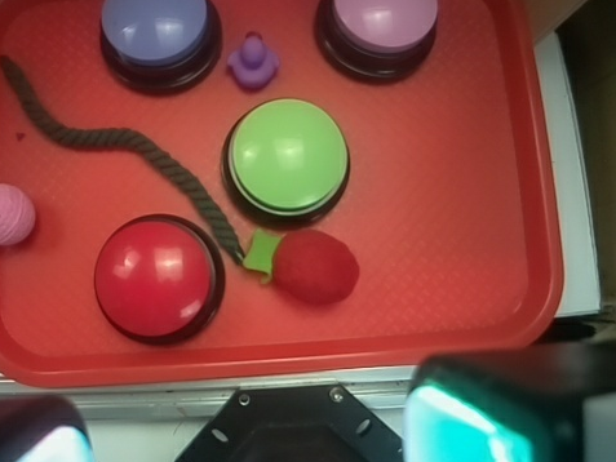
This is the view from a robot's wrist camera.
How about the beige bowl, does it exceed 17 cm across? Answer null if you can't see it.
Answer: null
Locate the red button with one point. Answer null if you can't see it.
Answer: column 158, row 275
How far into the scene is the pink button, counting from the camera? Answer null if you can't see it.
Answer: 27.4 cm
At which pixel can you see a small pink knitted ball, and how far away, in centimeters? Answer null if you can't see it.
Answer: column 1, row 216, 25.6 cm
